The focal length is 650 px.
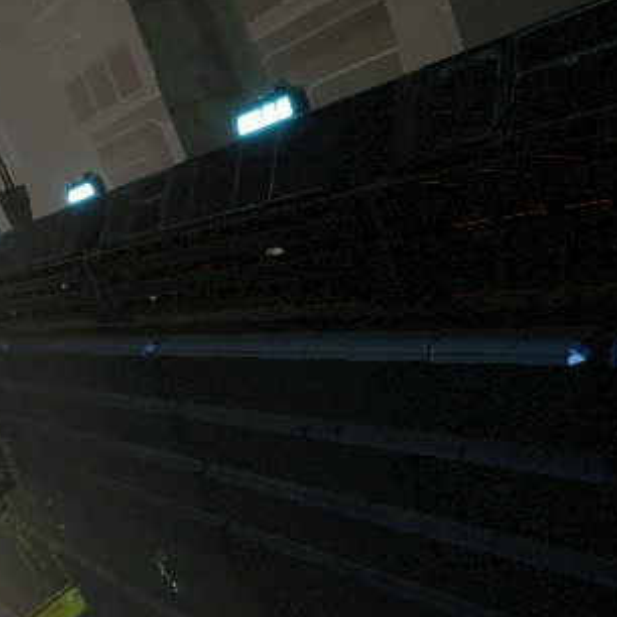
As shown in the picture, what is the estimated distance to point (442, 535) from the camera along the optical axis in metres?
6.30

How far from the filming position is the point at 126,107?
3283 centimetres

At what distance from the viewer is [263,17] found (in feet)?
79.3

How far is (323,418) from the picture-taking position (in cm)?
673

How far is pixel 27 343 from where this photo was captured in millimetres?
12523

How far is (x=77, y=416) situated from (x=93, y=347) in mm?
2226

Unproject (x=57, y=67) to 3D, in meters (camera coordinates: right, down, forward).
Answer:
(-14.40, -13.86, 35.59)

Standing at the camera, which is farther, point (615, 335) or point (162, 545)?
point (162, 545)

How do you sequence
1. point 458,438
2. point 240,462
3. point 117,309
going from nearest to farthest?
point 458,438 < point 240,462 < point 117,309

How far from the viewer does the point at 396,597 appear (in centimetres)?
724

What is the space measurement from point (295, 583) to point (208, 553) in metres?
2.09

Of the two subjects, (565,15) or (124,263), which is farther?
(124,263)

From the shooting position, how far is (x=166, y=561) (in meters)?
12.1

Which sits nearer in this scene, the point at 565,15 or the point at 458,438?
the point at 565,15

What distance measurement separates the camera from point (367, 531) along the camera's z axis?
7056 millimetres

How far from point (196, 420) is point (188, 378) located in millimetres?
684

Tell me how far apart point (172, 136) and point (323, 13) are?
11.5 meters

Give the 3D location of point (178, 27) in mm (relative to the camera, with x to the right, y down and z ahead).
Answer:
(-2225, -4813, 10604)

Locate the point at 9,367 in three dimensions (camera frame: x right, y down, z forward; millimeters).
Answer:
(-6263, 1195, 13395)

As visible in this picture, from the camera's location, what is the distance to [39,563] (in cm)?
1918

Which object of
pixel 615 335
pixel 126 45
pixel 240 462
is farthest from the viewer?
pixel 126 45

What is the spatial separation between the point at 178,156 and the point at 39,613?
70.1 ft

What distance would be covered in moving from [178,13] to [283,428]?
7.42 meters
